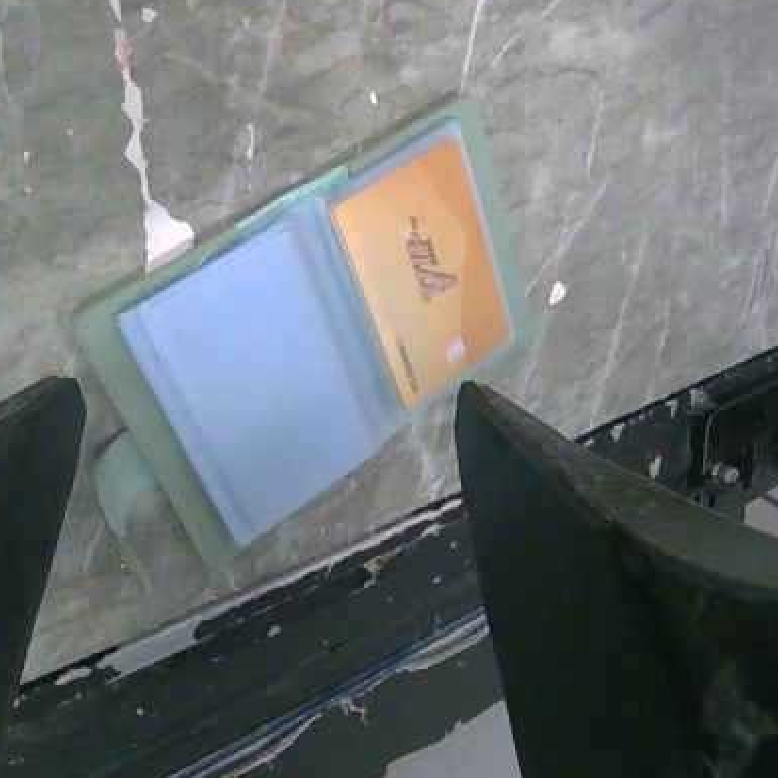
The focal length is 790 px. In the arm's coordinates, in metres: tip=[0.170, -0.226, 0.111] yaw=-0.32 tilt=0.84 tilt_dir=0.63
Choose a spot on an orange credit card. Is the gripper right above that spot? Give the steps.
Orange credit card: pixel (427, 269)
Going straight down, the gripper lands at: (120, 303)
Offset right in the picture: about 0.109 m
Offset up in the picture: about 0.000 m
Picture right, in the arm's axes = (cos(yaw), sin(yaw)) = (cos(-0.32), sin(-0.32)) = (0.949, -0.315)
Picture up, in the arm's axes = (-sin(yaw), cos(yaw)) = (0.315, 0.949)
Move = offset right * picture right + offset up * picture up = 0.109 * (0.949, -0.315) + 0.000 * (0.315, 0.949) = (0.103, -0.034) m
Goal = tip + move = (0.170, -0.226) + (0.103, -0.034) = (0.273, -0.260) m
Distance to move = sqrt(0.103^2 + (-0.034)^2) = 0.108 m
Lined up (within 0.02 m)? 0.108 >= 0.02, so no
